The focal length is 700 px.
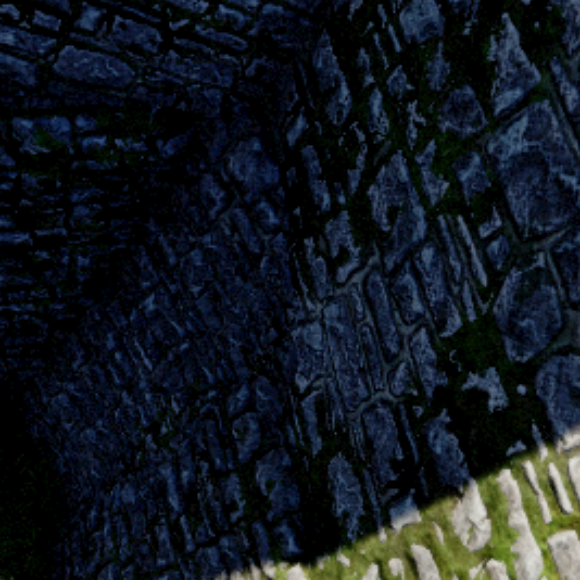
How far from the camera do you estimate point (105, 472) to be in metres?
11.5

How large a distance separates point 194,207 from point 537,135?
5.50 m

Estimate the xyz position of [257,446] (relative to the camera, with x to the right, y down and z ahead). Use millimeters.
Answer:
(-362, 2018, 8873)

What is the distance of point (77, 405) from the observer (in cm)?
1201

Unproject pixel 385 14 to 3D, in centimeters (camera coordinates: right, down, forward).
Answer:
(110, -296, 783)

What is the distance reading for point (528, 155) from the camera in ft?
19.2

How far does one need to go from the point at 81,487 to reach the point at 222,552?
3.90 metres

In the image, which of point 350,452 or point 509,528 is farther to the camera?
point 350,452

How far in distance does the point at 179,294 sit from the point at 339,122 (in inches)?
143

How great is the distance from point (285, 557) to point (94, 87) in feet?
20.3

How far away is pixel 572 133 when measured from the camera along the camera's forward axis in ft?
18.0

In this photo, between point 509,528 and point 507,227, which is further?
point 507,227

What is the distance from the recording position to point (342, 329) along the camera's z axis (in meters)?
7.91

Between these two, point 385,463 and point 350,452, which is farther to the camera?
point 350,452

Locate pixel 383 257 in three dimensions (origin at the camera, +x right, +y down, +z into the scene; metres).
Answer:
(1.04, -0.32, 7.42)

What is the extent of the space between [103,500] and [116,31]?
690 centimetres

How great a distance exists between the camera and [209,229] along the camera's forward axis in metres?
10.0

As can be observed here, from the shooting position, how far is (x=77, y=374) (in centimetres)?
1184

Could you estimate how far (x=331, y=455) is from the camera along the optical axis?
7.84 m

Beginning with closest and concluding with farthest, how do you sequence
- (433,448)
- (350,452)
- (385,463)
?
(433,448) → (385,463) → (350,452)

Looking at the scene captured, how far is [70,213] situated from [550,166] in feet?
22.6

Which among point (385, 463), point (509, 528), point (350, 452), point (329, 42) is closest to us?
point (509, 528)

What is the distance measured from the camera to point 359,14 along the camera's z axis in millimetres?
8253
